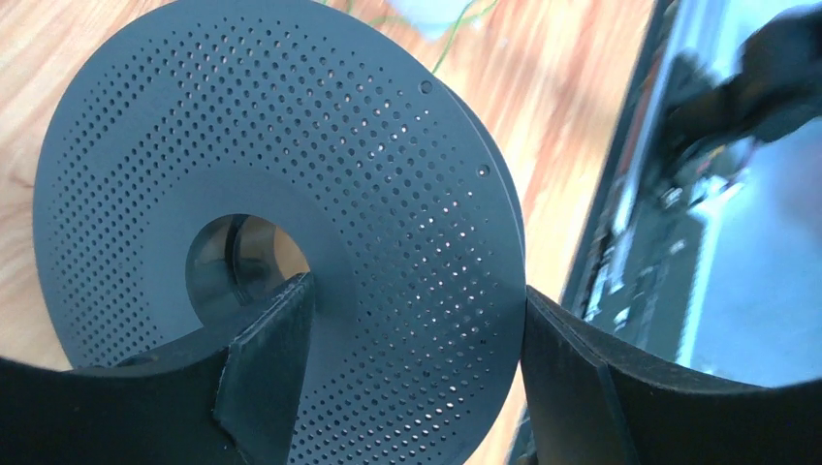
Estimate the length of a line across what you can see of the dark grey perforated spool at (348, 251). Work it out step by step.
Physical size ≈ 17.8 cm
Endpoints: (53, 119), (522, 330)
Size in the image = √((522 − 53)² + (330 − 119)²) = 514 px
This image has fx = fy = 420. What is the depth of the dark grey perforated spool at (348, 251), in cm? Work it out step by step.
Distance from the camera = focal length × physical size / size in the image = 420 × 17.8 / 514 = 14.5 cm
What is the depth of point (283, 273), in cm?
16.3
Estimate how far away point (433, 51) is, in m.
0.36
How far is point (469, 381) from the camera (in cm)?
13.4
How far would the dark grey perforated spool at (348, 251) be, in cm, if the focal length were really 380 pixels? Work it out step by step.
Distance from the camera = focal length × physical size / size in the image = 380 × 17.8 / 514 = 13.2 cm
